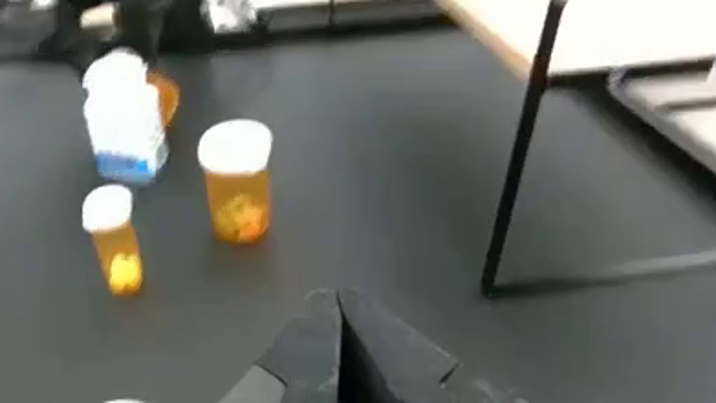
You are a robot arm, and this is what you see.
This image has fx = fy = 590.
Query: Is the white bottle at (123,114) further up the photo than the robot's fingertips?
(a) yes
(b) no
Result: (a) yes
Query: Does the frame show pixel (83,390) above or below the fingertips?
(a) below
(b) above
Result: (a) below
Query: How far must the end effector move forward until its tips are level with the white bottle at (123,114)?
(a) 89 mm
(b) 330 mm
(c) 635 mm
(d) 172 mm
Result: (b) 330 mm
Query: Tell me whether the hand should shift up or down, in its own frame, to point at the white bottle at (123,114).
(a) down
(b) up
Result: (a) down
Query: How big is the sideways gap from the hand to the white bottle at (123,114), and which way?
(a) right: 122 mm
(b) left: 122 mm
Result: (b) left: 122 mm
